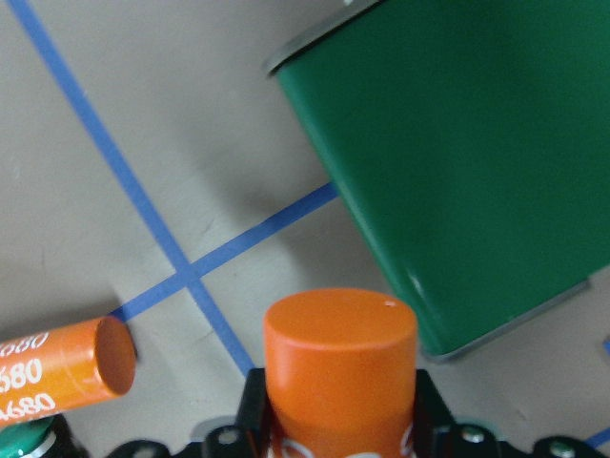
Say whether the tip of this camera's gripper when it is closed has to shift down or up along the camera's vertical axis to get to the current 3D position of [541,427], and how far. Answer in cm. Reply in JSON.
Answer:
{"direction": "down", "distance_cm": 7.5}

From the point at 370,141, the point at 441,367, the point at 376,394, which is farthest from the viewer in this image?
the point at 441,367

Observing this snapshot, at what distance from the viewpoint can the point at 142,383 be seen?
11.01 inches

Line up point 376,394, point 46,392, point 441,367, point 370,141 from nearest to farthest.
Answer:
point 376,394 → point 370,141 → point 46,392 → point 441,367

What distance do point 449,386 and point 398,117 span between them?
189mm

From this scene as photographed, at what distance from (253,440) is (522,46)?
0.577 ft

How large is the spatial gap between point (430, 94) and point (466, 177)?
1.51 inches

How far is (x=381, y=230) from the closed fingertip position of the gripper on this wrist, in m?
0.069

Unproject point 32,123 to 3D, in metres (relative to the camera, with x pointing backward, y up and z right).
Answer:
(-0.248, 0.059, -0.156)

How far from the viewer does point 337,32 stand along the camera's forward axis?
6.91 inches

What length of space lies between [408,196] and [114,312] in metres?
0.192

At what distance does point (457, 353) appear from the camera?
207 millimetres

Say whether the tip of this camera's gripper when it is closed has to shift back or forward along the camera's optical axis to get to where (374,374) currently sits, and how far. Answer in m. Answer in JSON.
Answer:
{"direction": "back", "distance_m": 0.038}

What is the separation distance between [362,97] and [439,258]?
0.077 metres

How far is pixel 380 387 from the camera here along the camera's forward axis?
12.4 centimetres

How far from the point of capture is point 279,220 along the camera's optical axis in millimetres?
262

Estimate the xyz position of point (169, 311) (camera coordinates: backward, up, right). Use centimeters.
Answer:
(-27.1, -5.1, -8.6)

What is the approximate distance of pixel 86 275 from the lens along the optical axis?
26.6cm

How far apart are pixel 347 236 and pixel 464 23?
13.1 centimetres

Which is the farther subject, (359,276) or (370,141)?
(359,276)

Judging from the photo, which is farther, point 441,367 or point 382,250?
point 441,367

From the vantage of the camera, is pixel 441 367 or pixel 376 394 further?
pixel 441 367

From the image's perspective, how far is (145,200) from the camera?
0.847 ft

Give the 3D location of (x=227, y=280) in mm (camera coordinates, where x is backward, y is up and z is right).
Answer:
(-268, -31, -50)

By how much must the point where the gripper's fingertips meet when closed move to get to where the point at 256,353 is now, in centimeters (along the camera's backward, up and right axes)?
(-11.7, -2.0, -4.5)

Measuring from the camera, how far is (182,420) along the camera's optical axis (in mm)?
285

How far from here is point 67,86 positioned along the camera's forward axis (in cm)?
24.5
